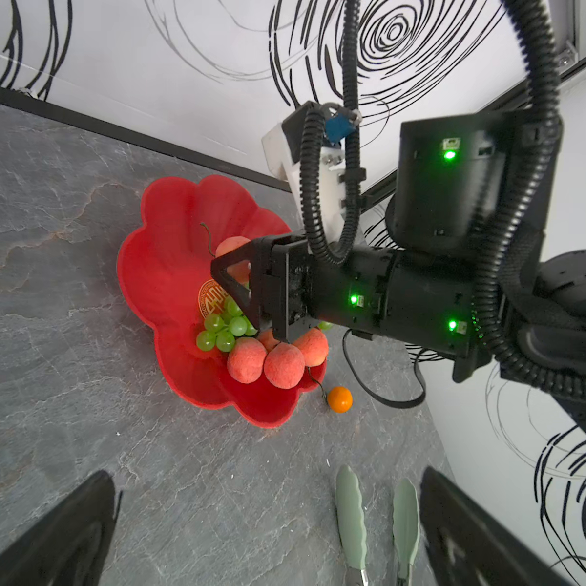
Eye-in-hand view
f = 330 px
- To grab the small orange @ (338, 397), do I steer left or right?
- I'd say right.
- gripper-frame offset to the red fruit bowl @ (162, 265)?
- It's 102 mm to the left, 32 mm down and 246 mm forward in the gripper's frame.
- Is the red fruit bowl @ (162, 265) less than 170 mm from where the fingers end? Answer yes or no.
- no
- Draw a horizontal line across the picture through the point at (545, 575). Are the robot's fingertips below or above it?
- The robot's fingertips appear above the point at (545, 575) in the picture.
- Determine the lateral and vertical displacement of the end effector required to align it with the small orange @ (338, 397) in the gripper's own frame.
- In the tool frame, pointing the fingers straight at the small orange @ (338, 397) calls for a shift of 94 mm to the right and 211 mm down.
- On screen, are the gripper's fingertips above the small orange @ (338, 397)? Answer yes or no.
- No.
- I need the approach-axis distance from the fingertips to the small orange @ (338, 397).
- Around 262 mm to go.
